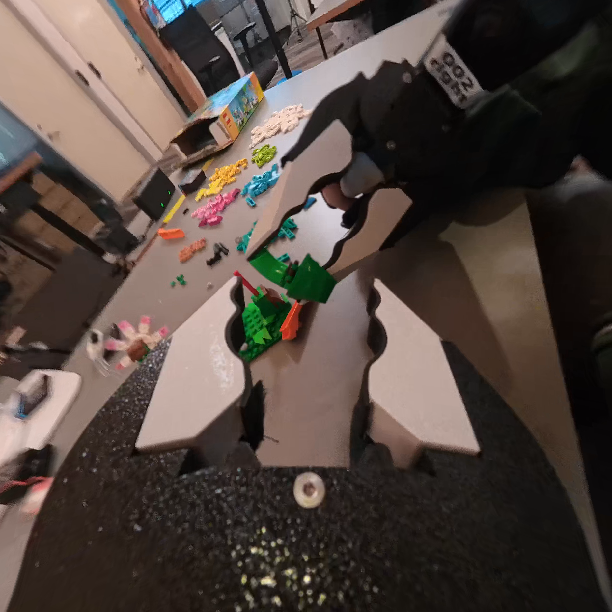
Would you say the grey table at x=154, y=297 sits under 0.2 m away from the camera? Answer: nope
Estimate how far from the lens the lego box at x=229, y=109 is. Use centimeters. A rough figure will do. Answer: 66 cm
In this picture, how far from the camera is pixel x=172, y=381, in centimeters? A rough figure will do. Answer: 8 cm
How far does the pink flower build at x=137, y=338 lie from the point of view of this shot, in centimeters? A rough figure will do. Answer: 26 cm
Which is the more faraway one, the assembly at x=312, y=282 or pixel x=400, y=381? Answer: the assembly at x=312, y=282
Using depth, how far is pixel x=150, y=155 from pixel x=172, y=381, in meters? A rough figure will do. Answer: 5.08 m
